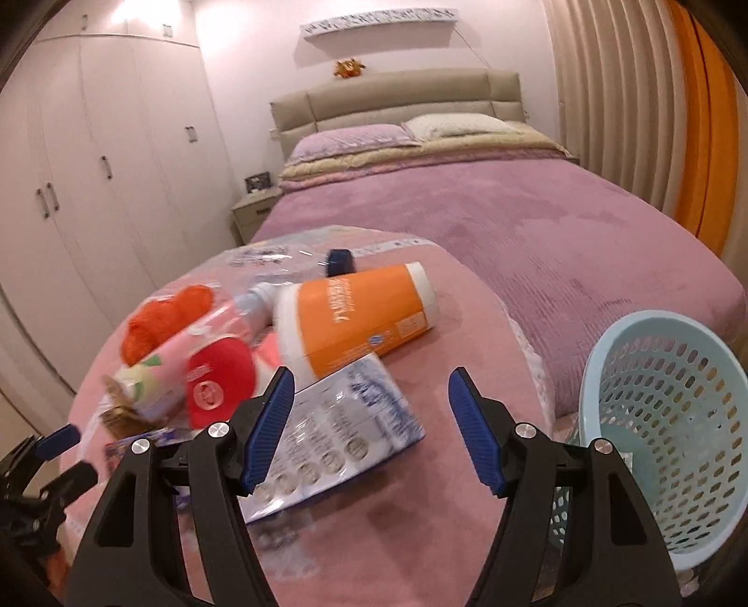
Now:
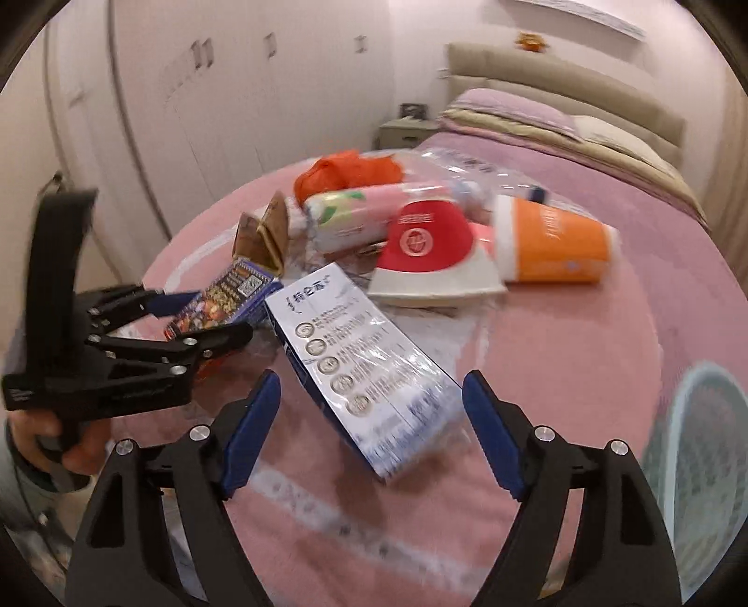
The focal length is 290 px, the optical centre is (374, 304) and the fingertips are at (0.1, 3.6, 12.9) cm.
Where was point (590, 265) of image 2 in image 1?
[399, 328]
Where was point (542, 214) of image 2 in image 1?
[329, 294]
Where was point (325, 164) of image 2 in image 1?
[133, 326]
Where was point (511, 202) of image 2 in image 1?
[295, 297]
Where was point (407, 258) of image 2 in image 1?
[207, 412]
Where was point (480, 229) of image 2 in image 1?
[266, 349]
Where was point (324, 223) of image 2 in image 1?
[138, 400]
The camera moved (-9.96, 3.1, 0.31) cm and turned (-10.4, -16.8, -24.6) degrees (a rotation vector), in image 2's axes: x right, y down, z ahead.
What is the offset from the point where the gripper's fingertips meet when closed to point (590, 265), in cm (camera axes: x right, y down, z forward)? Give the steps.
Match in image 1: (399, 328)
Lens distortion: too large to triangulate
Depth by eye ≈ 18.3 cm
Right of the camera ≈ 17.3 cm
Down from the camera ≈ -3.1 cm
Offset = (right, down, depth) − fingertips = (17.3, -3.1, 18.3) − (0.1, 3.6, 12.9) = (17.2, -6.7, 5.4) cm
Between the fingers? no
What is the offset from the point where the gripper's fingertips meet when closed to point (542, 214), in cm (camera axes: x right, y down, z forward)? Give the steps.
Match in image 1: (329, 294)
Lens distortion: too large to triangulate
Depth by eye ≈ 20.3 cm
Right of the camera ≈ 14.0 cm
Down from the camera ≈ -7.5 cm
Offset = (right, down, depth) − fingertips = (14.0, -7.5, 20.3) − (0.1, 3.6, 12.9) = (13.9, -11.1, 7.4) cm
Between the fingers? no
